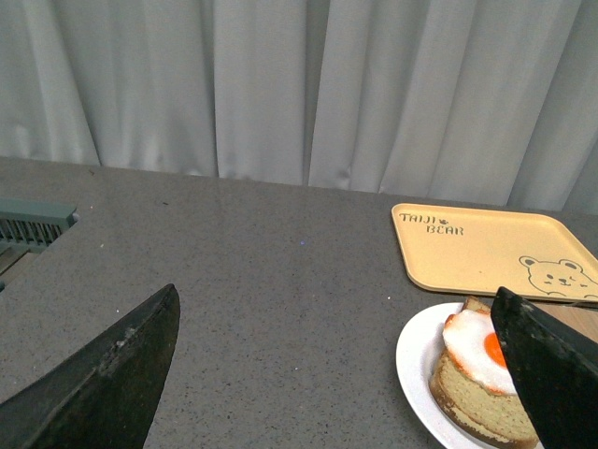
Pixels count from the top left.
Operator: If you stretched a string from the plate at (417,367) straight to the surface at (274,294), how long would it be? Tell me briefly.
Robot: The estimated distance from the surface at (274,294) to the plate at (417,367) is 7.7 inches.
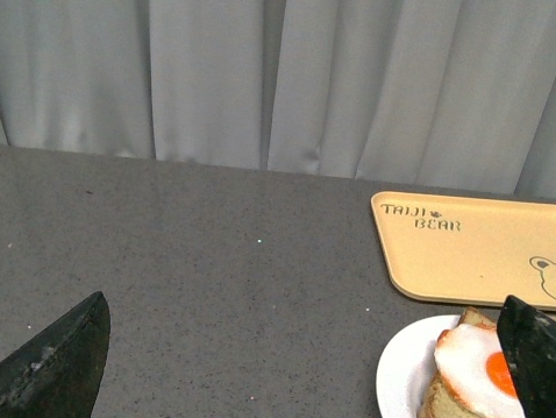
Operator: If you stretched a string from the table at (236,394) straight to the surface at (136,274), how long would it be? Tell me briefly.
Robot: The estimated distance from the surface at (136,274) to the table at (236,394) is 7.7 inches.
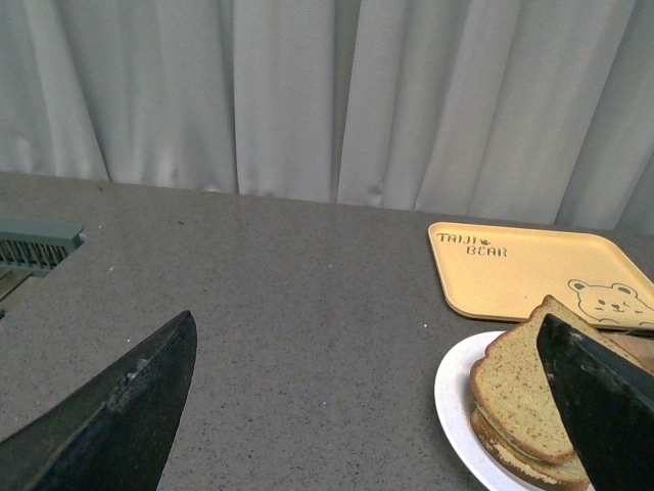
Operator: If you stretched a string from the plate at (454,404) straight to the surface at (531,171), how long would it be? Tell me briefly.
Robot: The estimated distance from the surface at (531,171) to the plate at (454,404) is 18.5 inches.
